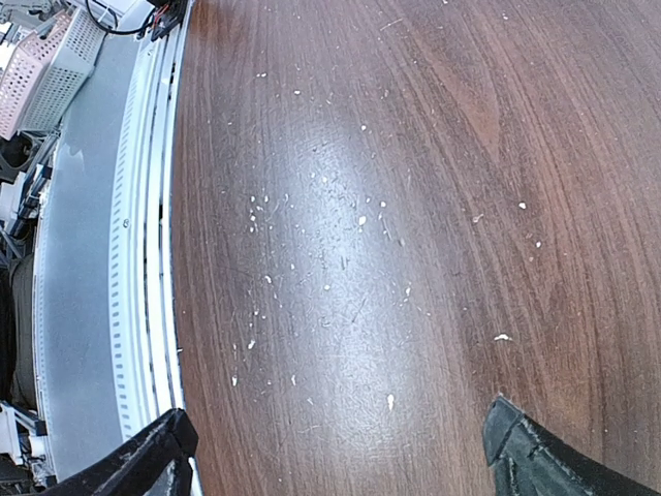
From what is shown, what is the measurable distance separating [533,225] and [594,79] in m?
0.099

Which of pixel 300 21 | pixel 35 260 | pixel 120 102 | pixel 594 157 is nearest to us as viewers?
pixel 594 157

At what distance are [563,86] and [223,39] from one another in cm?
33.4

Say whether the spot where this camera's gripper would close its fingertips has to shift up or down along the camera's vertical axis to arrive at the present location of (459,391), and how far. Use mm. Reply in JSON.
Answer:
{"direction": "down", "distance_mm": 19}

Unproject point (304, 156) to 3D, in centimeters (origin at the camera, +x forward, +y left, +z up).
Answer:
(23.5, 2.2, 6.1)

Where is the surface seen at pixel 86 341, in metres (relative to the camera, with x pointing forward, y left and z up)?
(0.364, 0.324, -0.124)

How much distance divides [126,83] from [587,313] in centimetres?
61.8

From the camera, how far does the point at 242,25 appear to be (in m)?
0.315

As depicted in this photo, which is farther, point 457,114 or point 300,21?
point 300,21

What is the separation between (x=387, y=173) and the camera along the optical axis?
202 millimetres

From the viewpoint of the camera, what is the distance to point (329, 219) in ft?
0.708

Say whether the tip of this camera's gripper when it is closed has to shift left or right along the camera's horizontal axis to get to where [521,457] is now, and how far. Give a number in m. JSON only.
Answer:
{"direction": "right", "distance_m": 0.047}

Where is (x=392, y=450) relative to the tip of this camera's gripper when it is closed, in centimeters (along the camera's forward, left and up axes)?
(7.8, -3.0, -5.8)

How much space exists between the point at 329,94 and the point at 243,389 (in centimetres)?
21.8

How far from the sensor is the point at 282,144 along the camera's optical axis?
0.812ft

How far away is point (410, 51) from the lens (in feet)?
0.684

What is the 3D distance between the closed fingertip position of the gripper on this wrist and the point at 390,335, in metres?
0.096

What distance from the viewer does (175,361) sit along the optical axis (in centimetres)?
26.9

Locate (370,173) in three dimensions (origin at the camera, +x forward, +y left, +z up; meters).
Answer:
(0.208, -0.021, 0.044)

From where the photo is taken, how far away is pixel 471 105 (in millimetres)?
182

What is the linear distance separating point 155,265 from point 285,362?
175 millimetres

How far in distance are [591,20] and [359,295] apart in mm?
232

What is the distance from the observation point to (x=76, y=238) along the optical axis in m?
0.428

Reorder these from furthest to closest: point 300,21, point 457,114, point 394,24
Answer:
point 300,21 → point 394,24 → point 457,114

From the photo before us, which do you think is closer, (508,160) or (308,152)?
(508,160)

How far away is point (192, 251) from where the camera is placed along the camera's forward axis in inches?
10.94

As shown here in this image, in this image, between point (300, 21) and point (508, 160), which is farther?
point (300, 21)
